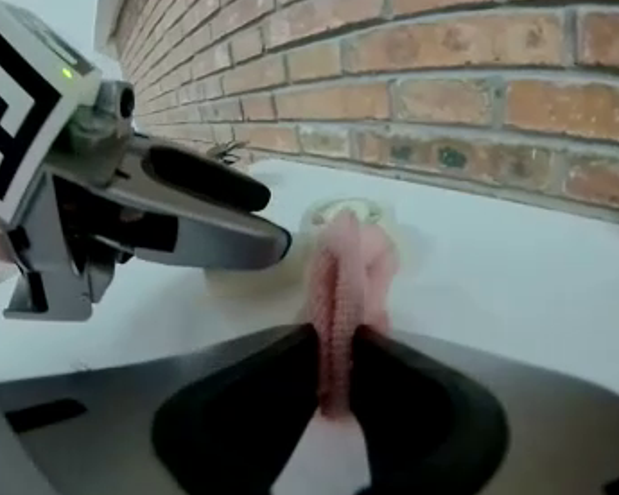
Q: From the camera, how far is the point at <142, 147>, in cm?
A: Maybe 15 centimetres.
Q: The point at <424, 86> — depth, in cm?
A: Approximately 23 centimetres.
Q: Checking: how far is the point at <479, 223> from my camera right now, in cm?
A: Its depth is about 22 centimetres.
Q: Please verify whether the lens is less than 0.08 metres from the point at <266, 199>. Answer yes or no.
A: no
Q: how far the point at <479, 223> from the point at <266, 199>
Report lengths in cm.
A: Estimated: 19 centimetres.
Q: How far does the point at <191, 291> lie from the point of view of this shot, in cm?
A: 22 centimetres.
